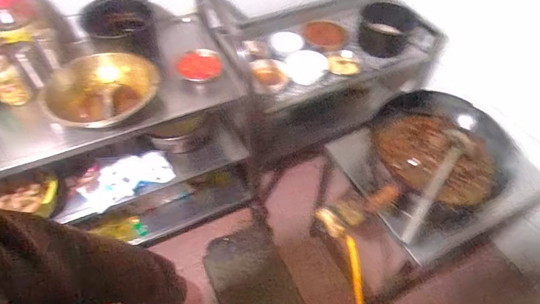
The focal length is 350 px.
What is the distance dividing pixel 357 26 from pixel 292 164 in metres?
0.690

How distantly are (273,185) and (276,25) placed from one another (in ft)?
2.351

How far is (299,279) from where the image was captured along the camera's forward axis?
1543 mm

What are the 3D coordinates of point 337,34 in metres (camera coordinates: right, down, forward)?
(0.289, -0.500, 1.489)

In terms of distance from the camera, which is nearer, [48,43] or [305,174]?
[48,43]

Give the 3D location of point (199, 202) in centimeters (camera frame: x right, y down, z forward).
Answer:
(-31.2, 22.5, 154.3)

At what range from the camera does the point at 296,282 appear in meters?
1.528

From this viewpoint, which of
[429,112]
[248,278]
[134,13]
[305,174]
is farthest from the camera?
[305,174]

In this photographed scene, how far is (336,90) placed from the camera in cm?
131.5

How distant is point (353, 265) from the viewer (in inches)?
38.42

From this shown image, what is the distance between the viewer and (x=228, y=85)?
108.5cm

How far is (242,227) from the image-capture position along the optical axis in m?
1.631

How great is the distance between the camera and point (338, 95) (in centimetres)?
140.5

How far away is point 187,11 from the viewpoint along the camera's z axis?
1253 mm

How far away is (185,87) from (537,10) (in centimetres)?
178.4

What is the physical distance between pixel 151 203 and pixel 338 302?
0.899 metres

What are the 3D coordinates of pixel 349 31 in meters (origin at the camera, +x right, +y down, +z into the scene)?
(0.338, -0.514, 1.493)

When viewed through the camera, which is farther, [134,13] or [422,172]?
[134,13]

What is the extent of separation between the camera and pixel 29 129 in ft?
3.429

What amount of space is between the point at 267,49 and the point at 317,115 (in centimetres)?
33.0

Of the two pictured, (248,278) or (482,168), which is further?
(248,278)

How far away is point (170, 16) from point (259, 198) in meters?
0.853

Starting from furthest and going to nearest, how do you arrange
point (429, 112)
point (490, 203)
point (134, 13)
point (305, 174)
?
point (305, 174) → point (134, 13) → point (429, 112) → point (490, 203)
